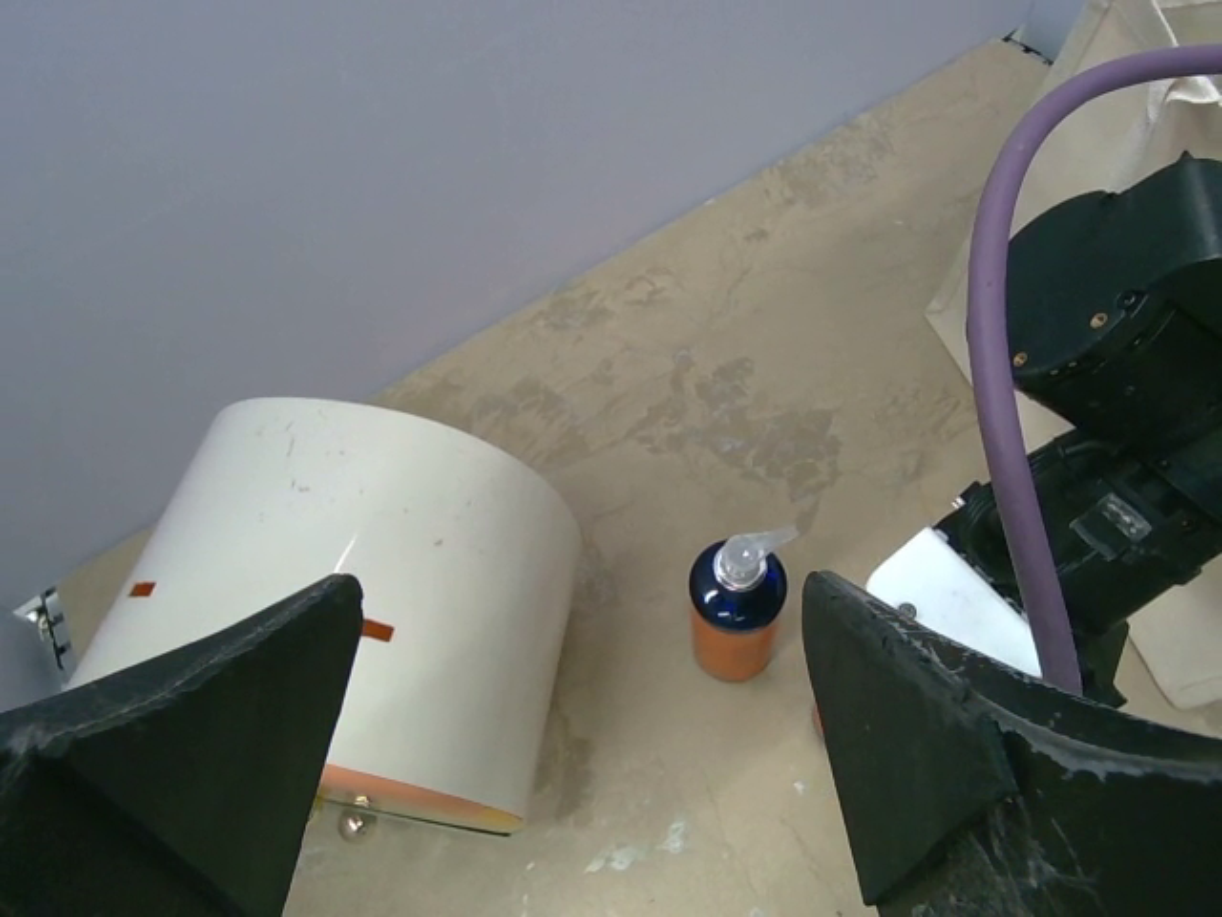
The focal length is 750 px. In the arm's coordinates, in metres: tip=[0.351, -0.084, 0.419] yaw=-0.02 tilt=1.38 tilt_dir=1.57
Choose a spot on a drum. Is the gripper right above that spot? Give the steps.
Drum: at (382, 574)
Spot straight below the gripper: (676, 817)
Error right in the picture ~ -0.117 m
Error up in the picture ~ 0.077 m
Picture right, in the arm's axes = (cos(yaw), sin(yaw)) = (cos(-0.02), sin(-0.02)) = (1.000, -0.020)
Picture up, in the arm's axes = (-sin(yaw), cos(yaw)) = (0.020, 1.000)
Move = error right * picture right + error up * picture up = -0.117 * (1.000, -0.020) + 0.077 * (0.020, 1.000) = (-0.115, 0.079) m
Goal = tip + move = (0.351, -0.084) + (-0.115, 0.079) = (0.236, -0.005) m
Distance to move = sqrt((-0.115)**2 + 0.079**2) = 0.140 m
Lined up (within 0.02 m)? 0.140 >= 0.02, so no
